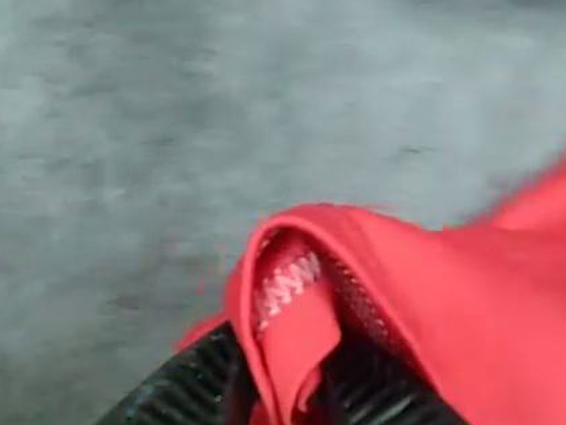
depth of the spot at pixel <430, 107> (meters) = 0.203
depth of the spot at pixel <79, 239> (meters) = 0.212
depth of the spot at pixel <126, 371> (meters) = 0.227
depth of the spot at pixel <168, 355> (meters) = 0.225
depth of the spot at pixel <258, 93> (meters) = 0.199
depth of the spot at pixel <418, 4> (meters) = 0.193
